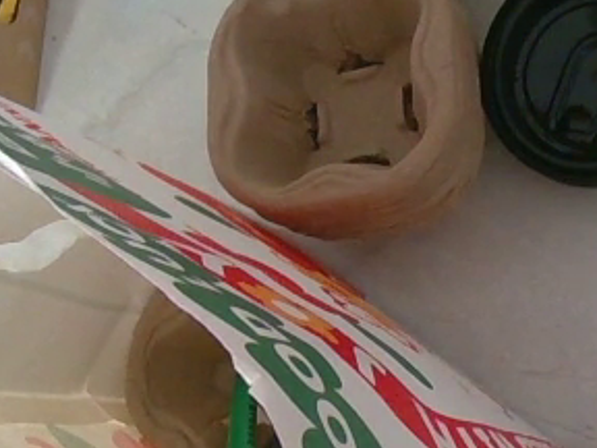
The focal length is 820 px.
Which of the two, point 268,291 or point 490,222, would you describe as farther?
point 490,222

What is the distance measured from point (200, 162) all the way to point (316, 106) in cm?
9.6

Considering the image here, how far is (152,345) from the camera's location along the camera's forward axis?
0.38 meters

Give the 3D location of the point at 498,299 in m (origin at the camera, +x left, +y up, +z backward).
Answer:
(-0.089, -0.033, -0.355)

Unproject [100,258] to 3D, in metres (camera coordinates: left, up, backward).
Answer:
(0.080, -0.015, -0.351)

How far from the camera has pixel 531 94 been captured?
1.122ft

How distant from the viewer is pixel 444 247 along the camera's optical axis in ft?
1.23

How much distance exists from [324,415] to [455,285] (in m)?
0.27

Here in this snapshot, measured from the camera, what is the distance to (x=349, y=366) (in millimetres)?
132

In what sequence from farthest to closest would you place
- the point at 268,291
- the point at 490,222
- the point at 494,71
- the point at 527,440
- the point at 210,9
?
the point at 210,9 → the point at 490,222 → the point at 494,71 → the point at 527,440 → the point at 268,291

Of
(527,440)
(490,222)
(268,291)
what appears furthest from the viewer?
(490,222)

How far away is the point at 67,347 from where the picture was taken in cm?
35.6

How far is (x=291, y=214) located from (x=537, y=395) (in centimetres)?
12.9

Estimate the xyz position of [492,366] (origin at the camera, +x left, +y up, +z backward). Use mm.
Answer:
(-85, -62, -348)

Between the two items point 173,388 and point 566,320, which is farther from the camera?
point 173,388

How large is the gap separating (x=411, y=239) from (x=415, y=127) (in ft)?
0.19

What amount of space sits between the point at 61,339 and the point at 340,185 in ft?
0.45

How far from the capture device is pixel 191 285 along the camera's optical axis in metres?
0.12

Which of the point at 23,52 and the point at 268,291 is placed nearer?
the point at 268,291

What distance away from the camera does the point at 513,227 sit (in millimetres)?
361

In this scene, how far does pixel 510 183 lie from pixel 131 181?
0.21m

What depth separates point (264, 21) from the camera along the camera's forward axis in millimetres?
360

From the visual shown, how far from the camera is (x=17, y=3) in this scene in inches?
20.05
